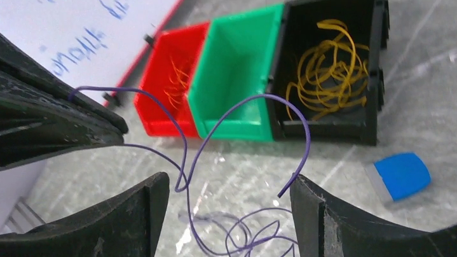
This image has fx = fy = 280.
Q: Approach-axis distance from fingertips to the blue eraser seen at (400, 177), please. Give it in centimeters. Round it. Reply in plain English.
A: Projected onto the approach axis, the distance from the fingertips to the blue eraser seen at (400, 177) comes to 7 cm.
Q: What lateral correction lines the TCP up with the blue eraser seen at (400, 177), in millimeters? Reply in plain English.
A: Measured sideways from the fingers, the position of the blue eraser seen at (400, 177) is 168 mm right.
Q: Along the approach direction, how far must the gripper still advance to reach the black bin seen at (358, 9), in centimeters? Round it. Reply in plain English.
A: Projected onto the approach axis, the distance from the fingertips to the black bin seen at (358, 9) comes to 27 cm.
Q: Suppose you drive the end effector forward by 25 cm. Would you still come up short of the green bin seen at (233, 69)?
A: Yes.
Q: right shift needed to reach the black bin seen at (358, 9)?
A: Yes.
